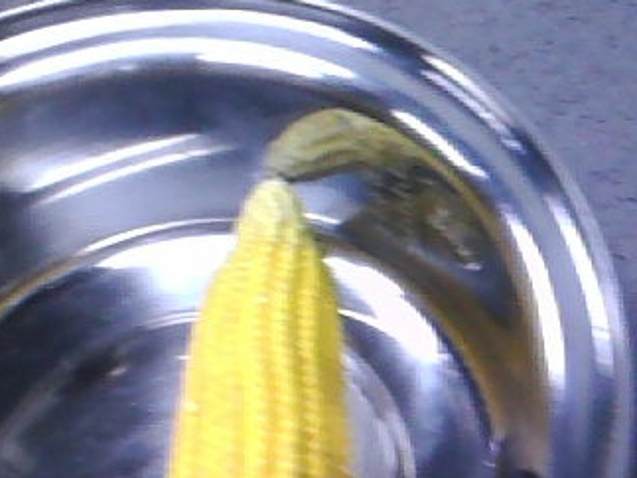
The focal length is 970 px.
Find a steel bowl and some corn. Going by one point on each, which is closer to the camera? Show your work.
Steel bowl: at (6, 249), depth ≈ 29.2 cm
Corn: at (261, 427), depth ≈ 23.4 cm
Depths: 23.4 < 29.2
Closer to the camera: corn
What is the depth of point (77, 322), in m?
0.311
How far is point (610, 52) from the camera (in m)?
0.426
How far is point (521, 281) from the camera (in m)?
0.216
